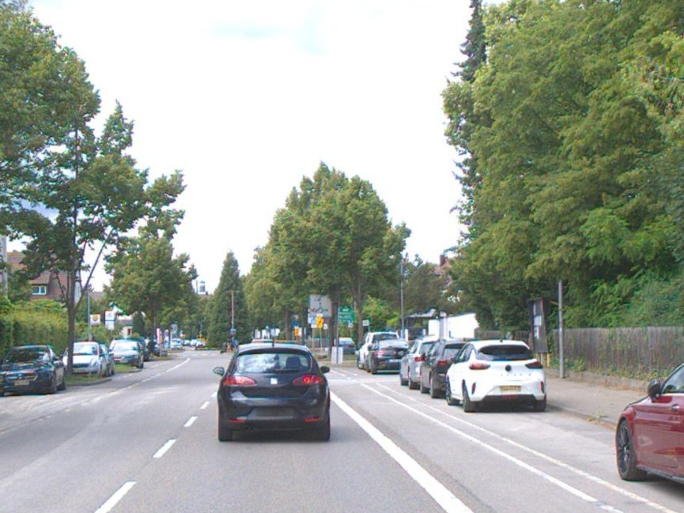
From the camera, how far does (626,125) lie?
3492 cm

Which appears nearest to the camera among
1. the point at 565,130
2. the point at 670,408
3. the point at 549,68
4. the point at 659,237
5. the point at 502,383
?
the point at 670,408

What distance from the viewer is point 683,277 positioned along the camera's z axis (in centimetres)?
3177

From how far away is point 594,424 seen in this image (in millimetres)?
22907

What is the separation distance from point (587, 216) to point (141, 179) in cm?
2144

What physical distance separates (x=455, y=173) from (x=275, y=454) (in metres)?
45.9

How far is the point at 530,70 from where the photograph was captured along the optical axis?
42.5 metres

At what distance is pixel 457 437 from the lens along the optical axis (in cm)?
1995

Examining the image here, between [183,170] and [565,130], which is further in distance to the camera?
[183,170]

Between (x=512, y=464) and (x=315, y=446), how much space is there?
3.61m

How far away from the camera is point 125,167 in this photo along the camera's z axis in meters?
48.4

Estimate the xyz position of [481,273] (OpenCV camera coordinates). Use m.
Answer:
(5.35, 0.61, 48.96)

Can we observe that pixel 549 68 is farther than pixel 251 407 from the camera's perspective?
Yes

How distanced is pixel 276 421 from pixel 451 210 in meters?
32.8

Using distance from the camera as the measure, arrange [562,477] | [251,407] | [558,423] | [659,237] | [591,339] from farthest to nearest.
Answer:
1. [591,339]
2. [659,237]
3. [558,423]
4. [251,407]
5. [562,477]

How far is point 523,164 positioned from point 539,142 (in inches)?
71.6

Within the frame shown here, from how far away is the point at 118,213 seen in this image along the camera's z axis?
171 ft

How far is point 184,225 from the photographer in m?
49.6

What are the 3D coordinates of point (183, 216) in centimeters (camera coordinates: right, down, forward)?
(-610, -145, 4933)

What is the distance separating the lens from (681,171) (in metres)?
27.0

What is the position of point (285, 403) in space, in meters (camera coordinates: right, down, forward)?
(-0.82, 2.04, 18.43)

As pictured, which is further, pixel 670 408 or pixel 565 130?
pixel 565 130

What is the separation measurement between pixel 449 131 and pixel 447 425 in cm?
3753
